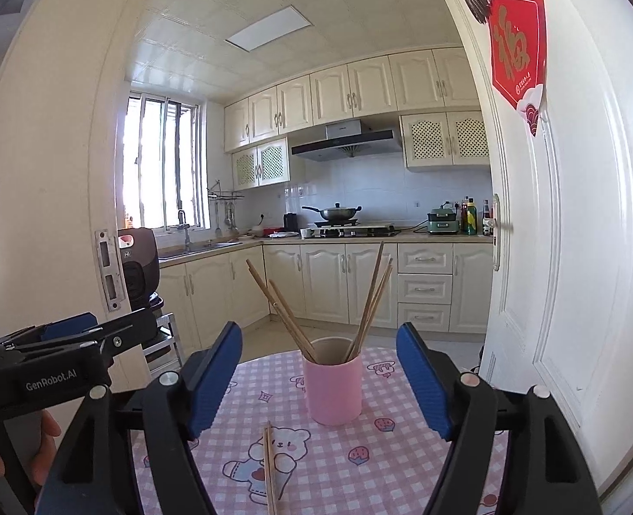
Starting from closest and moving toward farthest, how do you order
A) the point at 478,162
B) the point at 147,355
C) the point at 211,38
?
the point at 147,355, the point at 211,38, the point at 478,162

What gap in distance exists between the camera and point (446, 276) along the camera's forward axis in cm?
170.5

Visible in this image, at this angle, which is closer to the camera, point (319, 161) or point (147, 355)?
point (147, 355)

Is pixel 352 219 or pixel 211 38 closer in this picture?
pixel 211 38

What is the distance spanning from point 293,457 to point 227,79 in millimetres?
2706

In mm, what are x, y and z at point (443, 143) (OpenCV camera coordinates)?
(976, -872, 1762)

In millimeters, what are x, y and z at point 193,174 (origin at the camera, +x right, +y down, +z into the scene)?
(-1246, -839, 2437)

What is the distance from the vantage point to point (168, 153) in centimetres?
212.5

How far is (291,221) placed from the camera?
8.946 feet

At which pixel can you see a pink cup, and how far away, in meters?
(332, 383), 0.310 meters

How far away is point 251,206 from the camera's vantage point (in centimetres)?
305.8

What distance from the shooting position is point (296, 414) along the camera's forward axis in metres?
0.35

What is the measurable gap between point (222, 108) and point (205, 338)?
239.3 cm

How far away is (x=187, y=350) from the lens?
1.64 meters

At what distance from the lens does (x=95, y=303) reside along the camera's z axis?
330 mm

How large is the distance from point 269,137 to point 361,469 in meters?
2.59

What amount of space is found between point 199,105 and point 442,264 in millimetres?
2786

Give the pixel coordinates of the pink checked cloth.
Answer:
[340, 487]

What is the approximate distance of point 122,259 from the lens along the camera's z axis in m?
0.73
